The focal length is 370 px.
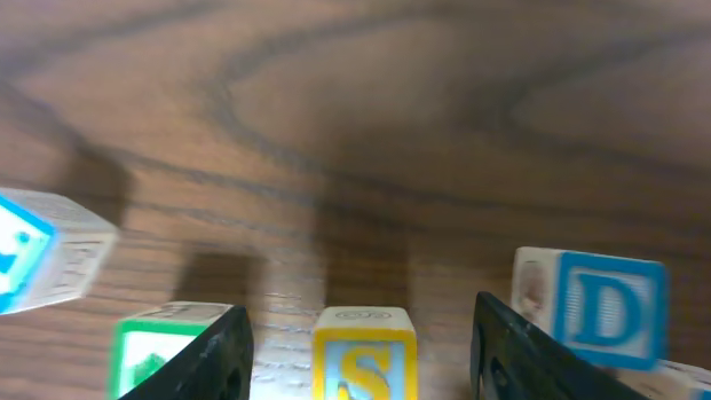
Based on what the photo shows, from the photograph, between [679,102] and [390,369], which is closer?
[390,369]

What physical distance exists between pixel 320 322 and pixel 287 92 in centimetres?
8.7

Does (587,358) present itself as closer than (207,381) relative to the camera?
No

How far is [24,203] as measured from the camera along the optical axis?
11.6cm

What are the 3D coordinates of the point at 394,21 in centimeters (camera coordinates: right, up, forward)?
(1.5, 7.1, 14.7)

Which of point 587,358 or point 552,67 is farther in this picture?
point 552,67

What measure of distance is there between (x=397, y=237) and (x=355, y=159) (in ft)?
0.11

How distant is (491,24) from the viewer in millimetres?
146

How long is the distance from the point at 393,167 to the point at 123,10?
0.13 meters

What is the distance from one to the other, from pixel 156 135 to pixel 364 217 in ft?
0.29

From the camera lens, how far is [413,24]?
0.480ft

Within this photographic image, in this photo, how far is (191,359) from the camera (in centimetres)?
7.0

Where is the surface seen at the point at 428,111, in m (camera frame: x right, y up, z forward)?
(0.028, 0.034, 0.143)

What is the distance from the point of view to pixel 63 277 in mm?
123

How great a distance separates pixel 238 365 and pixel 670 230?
0.504 feet

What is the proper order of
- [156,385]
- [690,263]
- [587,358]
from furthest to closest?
[690,263], [587,358], [156,385]

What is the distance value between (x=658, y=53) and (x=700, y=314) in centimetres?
9.8

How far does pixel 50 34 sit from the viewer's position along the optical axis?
0.492ft

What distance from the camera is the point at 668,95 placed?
0.14 m

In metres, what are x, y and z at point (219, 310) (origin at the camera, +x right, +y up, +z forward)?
(-0.047, -0.038, 0.127)

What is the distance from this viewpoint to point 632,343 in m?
0.10

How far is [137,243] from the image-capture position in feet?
0.46

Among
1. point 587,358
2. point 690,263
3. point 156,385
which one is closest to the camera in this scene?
point 156,385
